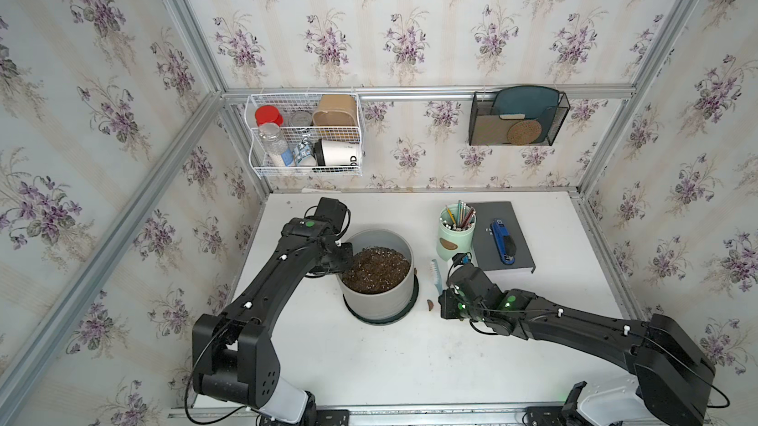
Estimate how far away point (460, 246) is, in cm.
97.9
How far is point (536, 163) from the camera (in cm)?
120.5
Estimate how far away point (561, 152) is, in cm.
117.0
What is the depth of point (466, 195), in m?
1.250
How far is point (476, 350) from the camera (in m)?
0.863
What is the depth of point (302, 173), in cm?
98.2
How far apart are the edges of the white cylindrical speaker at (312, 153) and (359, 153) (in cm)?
12.9
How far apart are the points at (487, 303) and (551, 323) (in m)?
0.127
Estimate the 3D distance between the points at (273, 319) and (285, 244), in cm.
13.2
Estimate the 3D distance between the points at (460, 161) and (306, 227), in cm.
72.3
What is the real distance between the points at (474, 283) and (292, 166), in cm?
63.2
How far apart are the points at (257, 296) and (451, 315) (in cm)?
42.0
